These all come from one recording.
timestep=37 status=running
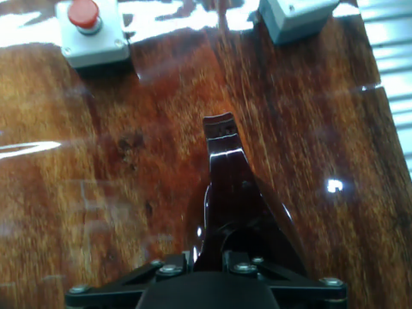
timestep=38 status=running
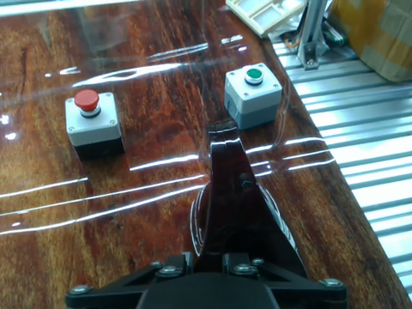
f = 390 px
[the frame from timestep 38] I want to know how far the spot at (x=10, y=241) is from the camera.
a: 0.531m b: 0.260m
a
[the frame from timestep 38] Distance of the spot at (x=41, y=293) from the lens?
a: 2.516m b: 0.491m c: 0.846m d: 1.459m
b
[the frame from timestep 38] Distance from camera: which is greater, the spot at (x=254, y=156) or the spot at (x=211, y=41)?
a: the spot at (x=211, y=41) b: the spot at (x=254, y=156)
a
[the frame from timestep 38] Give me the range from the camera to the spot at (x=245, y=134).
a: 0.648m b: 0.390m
a
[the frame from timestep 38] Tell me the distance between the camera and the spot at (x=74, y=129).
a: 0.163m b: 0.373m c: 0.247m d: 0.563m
d
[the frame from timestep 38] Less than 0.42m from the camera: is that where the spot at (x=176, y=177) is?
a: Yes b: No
b
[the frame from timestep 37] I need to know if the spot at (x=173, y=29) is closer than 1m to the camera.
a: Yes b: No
a
